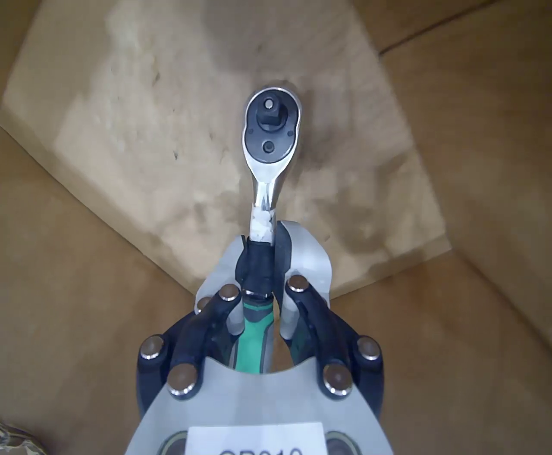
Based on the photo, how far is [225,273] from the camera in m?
0.099

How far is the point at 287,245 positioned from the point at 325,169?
0.226 feet

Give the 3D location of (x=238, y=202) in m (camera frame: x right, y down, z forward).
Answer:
(-0.024, -0.019, 0.158)

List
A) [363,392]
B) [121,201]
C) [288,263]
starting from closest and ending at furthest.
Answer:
1. [363,392]
2. [288,263]
3. [121,201]

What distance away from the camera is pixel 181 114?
0.418ft

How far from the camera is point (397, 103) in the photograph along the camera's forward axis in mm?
119

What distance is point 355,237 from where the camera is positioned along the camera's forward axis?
16.7 centimetres

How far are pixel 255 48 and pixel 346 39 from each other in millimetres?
50

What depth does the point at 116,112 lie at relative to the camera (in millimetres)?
126

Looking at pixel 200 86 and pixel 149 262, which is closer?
pixel 200 86

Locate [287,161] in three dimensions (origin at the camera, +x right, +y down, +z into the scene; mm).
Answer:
(7, -30, 92)

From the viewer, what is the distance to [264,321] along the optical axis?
0.395 ft

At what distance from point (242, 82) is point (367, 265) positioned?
0.547 ft

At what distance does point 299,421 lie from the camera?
52 mm

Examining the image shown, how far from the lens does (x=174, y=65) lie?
114mm

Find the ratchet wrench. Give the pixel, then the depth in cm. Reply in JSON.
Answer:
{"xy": [271, 129], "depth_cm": 8.9}

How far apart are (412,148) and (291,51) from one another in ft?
0.308

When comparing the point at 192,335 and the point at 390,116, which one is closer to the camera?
the point at 192,335
